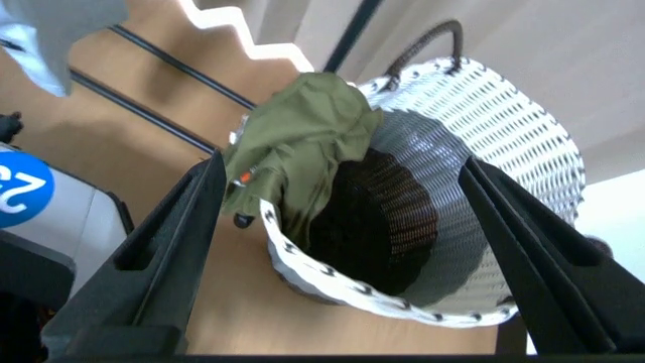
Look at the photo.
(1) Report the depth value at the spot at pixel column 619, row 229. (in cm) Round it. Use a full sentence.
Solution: The range from the camera to the spot at pixel column 619, row 229 is 79 cm.
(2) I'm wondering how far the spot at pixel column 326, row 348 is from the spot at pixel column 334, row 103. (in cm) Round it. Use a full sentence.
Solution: The 3D distance between the spot at pixel column 334, row 103 and the spot at pixel column 326, row 348 comes to 58 cm.
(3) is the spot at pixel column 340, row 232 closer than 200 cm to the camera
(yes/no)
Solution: Yes.
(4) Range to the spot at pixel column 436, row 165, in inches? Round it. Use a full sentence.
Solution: The camera is separated from the spot at pixel column 436, row 165 by 28 in.
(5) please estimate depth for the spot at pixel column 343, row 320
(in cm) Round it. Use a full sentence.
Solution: The range from the camera to the spot at pixel column 343, row 320 is 74 cm.
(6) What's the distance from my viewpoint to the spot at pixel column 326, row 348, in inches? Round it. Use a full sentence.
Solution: The distance between the lens and the spot at pixel column 326, row 348 is 28 in.
